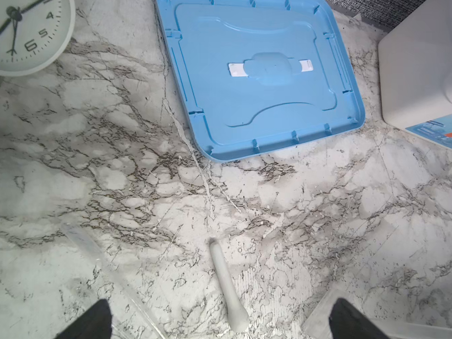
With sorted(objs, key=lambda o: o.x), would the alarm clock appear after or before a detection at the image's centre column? before
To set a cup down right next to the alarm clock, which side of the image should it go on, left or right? left
